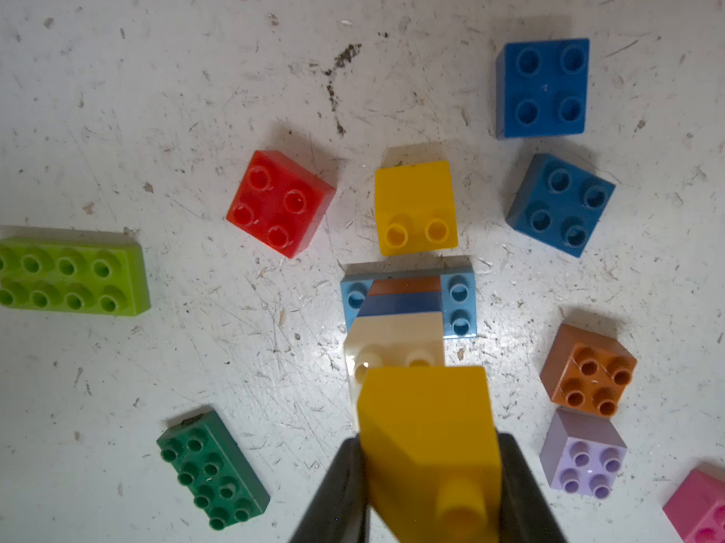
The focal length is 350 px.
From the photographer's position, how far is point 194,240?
0.19 meters

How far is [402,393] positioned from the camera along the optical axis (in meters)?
0.08

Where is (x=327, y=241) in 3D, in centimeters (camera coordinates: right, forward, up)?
(-1.5, 17.7, 1.4)

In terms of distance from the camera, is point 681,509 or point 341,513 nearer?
point 341,513

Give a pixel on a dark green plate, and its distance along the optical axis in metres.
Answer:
(212, 468), 0.212 metres

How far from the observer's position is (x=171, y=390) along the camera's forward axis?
21.3cm

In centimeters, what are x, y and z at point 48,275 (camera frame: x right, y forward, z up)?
(-14.6, 19.6, -0.1)

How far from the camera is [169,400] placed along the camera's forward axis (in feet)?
0.71

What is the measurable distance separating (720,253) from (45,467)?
1.259 feet

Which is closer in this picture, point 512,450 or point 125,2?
point 512,450

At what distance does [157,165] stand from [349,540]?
173mm

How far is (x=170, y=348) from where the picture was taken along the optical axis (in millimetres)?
206

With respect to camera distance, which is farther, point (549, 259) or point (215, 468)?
point (215, 468)

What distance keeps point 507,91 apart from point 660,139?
0.266 feet

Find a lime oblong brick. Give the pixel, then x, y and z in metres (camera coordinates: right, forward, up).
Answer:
(68, 276), at (-0.134, 0.190, -0.002)

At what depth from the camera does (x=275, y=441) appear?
21.2 centimetres

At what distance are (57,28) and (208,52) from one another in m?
0.06

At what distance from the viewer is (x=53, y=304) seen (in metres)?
0.20

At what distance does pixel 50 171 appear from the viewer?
0.628 ft

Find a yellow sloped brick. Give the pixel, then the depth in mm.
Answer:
(424, 420), 75 mm

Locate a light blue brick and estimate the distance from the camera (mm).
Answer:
(459, 302), 159 mm

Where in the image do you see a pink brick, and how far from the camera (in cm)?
(714,517), 15.9 cm

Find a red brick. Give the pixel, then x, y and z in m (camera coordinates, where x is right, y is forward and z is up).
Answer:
(278, 201), at (-0.034, 0.156, 0.028)
